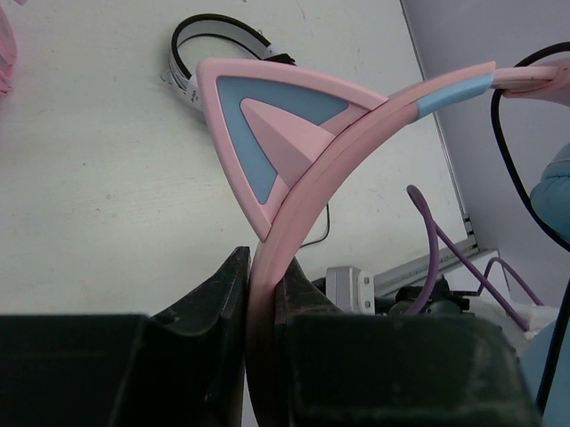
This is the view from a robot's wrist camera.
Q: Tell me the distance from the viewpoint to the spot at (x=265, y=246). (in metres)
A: 0.101 m
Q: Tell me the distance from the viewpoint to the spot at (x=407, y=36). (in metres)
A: 0.734 m
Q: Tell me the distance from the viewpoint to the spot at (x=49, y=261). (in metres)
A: 0.371 m
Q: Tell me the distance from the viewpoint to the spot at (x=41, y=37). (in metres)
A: 0.400 m
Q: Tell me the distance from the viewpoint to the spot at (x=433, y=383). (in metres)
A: 0.031 m
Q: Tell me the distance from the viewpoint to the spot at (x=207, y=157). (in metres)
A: 0.476 m
